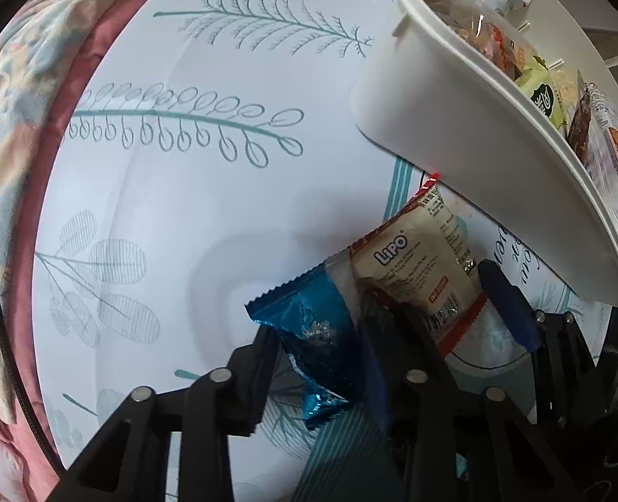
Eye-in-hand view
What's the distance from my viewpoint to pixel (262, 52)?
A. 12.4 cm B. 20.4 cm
A
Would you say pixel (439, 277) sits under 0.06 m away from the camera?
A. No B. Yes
A
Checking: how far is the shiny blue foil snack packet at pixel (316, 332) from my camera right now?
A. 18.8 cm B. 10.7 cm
B
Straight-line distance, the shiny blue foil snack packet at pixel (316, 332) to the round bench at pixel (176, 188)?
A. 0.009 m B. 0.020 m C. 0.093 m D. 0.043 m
C
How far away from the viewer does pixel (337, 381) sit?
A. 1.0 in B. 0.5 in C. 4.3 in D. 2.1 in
C
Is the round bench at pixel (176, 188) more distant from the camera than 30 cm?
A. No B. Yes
A
